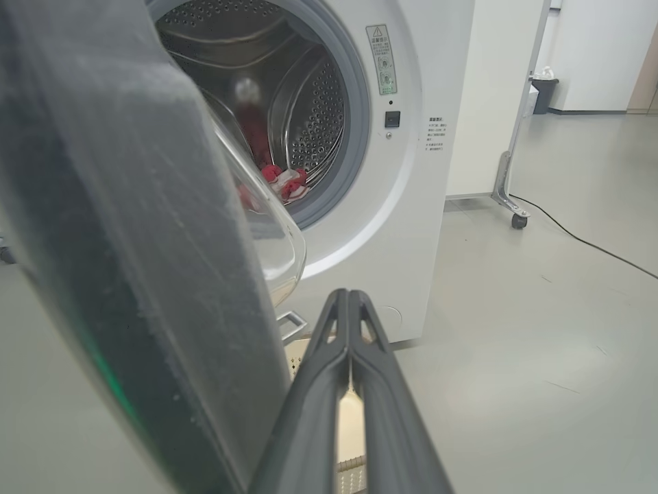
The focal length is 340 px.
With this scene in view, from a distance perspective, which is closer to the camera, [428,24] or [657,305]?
[428,24]

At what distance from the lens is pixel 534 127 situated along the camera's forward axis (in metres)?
2.399

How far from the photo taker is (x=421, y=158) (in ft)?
1.490

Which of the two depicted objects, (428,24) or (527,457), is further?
(527,457)

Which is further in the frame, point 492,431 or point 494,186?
point 494,186

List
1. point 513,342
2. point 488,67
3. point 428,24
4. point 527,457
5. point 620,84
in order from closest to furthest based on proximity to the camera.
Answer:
point 428,24 → point 527,457 → point 513,342 → point 488,67 → point 620,84

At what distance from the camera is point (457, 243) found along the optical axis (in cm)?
101.8

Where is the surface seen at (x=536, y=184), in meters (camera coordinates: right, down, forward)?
(0.910, -0.272, 1.427)

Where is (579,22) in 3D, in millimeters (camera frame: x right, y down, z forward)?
(1905, -1709, 2368)

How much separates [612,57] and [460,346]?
3.210 m

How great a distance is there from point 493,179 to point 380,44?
3.123ft

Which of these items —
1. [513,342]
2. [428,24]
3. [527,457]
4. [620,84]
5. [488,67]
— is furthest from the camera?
[620,84]

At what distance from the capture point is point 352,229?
50.9cm

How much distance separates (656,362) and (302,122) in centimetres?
86.2

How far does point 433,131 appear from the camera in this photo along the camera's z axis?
43.5 cm

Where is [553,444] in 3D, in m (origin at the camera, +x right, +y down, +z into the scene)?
(0.347, 0.307, 0.499)

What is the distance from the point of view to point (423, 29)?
0.369 meters

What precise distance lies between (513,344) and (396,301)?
29.7cm

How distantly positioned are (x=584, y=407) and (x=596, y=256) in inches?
22.89

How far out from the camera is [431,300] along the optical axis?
0.800m

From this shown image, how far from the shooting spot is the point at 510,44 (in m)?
0.909

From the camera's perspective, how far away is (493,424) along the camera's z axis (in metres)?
0.532

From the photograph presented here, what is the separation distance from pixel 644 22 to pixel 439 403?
3514 millimetres
